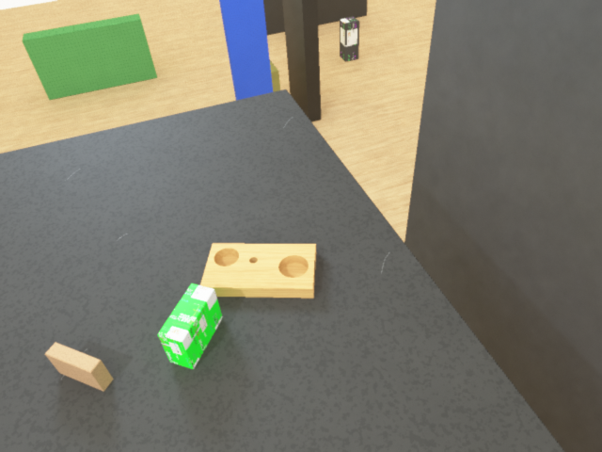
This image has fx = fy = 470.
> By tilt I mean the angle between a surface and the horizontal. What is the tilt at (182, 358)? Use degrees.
90
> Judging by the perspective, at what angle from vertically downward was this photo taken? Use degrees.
47
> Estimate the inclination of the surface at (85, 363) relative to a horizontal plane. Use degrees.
1
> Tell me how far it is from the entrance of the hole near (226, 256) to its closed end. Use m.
0.014
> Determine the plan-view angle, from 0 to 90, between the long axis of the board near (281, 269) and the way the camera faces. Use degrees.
83
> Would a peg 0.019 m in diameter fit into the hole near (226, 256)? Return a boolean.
True
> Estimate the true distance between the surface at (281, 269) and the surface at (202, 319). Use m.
0.127
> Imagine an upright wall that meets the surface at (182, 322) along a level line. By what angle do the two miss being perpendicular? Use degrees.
0
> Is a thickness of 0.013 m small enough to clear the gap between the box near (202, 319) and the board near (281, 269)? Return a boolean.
True
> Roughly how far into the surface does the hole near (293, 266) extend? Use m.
0.015
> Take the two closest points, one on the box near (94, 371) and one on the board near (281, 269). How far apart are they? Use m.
0.128
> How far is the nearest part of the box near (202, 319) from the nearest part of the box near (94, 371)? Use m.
0.058
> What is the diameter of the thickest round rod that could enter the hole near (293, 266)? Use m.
0.036
